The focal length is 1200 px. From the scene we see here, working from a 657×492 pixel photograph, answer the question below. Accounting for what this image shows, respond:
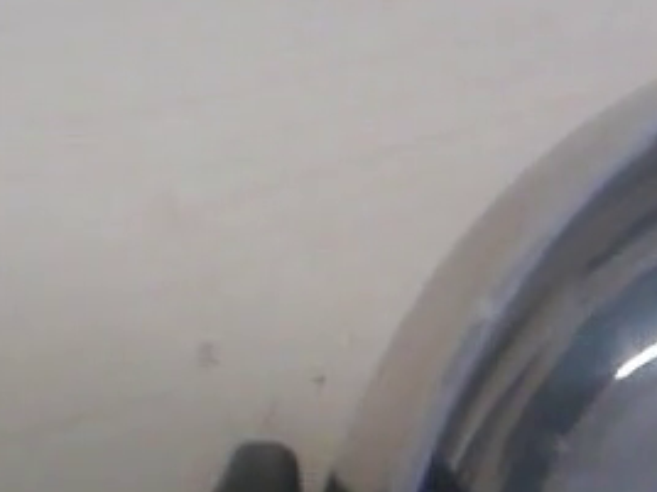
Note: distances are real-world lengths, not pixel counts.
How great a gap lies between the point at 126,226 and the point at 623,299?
0.237 feet

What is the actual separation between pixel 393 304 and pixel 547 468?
47mm

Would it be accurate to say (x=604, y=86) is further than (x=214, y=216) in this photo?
Yes

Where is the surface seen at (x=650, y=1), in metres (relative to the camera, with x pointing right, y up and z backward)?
(0.055, 0.041, -0.207)

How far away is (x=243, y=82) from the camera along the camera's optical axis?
0.607 feet

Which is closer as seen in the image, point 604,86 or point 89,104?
point 89,104

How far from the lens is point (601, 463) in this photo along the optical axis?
5.91 inches

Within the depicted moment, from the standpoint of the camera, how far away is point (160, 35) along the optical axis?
182 millimetres

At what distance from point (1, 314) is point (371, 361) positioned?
5.6cm

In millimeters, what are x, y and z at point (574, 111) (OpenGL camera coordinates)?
(41, 22, -201)

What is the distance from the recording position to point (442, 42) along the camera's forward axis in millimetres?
195

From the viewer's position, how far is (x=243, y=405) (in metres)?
0.179

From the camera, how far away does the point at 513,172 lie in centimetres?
19.6

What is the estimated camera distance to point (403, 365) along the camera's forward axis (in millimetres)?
187

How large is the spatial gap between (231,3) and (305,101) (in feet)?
0.060

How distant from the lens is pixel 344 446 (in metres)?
0.182

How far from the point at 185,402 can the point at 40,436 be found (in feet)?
0.069

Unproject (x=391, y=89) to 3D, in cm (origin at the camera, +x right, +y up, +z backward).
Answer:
(1.0, 2.5, -19.2)

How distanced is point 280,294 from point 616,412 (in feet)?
0.181

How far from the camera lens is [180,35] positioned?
0.183 metres
